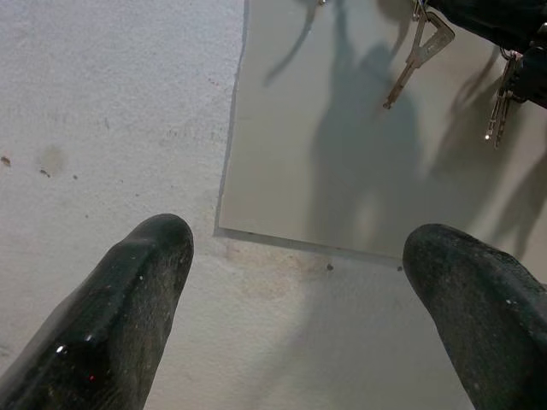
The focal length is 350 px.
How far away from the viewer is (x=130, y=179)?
27.0cm

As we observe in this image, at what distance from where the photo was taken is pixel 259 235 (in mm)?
268

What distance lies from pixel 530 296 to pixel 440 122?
0.199m

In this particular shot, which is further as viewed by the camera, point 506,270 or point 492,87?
point 492,87

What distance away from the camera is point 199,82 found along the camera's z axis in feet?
0.817

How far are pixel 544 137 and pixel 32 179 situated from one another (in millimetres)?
385

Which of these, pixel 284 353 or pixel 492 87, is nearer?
pixel 492 87

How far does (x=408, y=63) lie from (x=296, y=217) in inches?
5.21

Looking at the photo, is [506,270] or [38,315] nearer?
[506,270]

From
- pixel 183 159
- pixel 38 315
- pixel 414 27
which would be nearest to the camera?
pixel 414 27

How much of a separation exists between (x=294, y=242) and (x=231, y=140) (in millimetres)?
91

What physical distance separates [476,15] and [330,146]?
4.39 inches

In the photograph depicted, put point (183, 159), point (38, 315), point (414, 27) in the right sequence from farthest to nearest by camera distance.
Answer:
point (38, 315) > point (183, 159) > point (414, 27)

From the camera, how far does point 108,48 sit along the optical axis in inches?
9.85

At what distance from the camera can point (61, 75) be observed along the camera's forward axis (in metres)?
0.258

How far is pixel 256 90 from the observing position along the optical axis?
0.245 meters

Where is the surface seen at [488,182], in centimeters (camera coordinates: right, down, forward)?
(15.0, -1.6, 24.1)

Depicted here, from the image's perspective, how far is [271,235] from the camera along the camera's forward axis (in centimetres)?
26.6

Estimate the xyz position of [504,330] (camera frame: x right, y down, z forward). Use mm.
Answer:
(43, 24, 64)

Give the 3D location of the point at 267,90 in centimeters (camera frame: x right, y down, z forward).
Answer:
(-0.6, -8.2, 24.4)

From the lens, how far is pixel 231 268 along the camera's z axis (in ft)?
0.908

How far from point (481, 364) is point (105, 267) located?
0.259 feet

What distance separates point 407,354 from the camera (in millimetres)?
277
